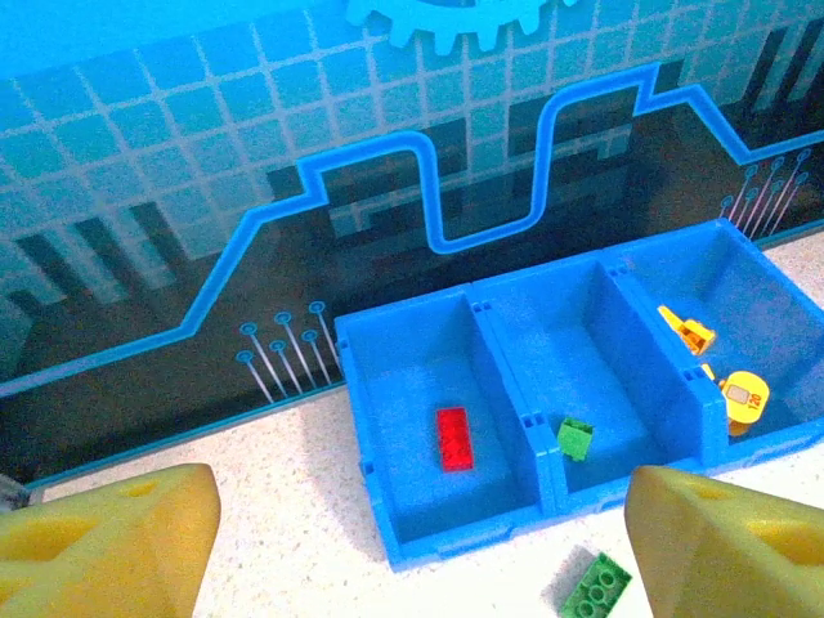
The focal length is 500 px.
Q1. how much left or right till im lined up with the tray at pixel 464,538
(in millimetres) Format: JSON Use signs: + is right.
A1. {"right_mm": 40}

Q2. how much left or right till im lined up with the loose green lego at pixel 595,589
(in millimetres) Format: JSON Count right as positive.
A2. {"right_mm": 155}

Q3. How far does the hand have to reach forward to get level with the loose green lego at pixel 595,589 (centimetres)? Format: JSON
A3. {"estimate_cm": 20.9}

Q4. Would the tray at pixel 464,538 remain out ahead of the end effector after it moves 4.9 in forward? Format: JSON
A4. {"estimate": true}

